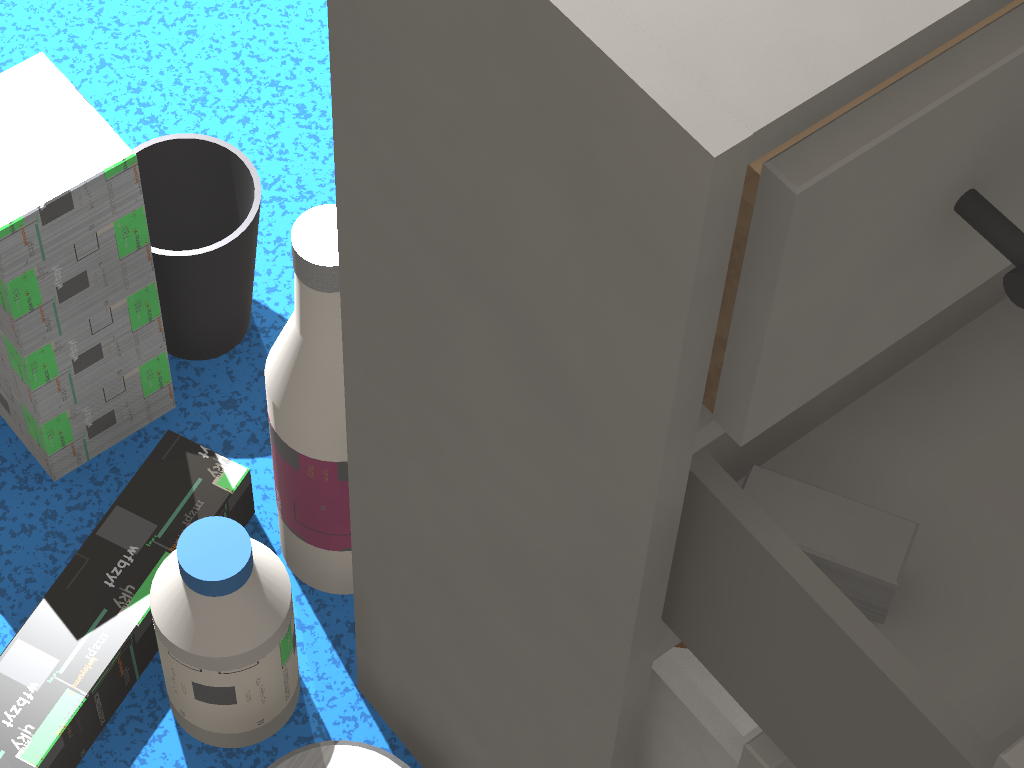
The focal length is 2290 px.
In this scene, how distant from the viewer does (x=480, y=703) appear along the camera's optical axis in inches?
34.97

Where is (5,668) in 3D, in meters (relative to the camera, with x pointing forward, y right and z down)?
(0.981, -0.217, 0.122)

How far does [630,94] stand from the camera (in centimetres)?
54.2

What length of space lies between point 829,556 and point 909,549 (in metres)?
0.026

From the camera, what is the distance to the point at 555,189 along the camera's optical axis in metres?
0.602

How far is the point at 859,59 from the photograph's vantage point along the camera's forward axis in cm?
54.5

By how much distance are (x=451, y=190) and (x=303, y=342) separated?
271 mm

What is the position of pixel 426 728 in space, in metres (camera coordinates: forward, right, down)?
(0.969, -0.036, 0.145)

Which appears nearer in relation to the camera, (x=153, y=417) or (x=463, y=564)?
(x=463, y=564)

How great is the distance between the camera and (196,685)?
0.961 meters

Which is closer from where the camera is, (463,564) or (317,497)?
(463,564)

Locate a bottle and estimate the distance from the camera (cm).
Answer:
(226, 635), 93.2 cm

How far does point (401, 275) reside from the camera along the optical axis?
723 millimetres

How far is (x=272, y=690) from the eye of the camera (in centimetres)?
97.9

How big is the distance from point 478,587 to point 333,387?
0.141 meters

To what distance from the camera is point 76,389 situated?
3.407ft

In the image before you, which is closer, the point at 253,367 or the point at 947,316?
the point at 947,316

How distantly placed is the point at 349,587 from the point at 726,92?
0.549 m
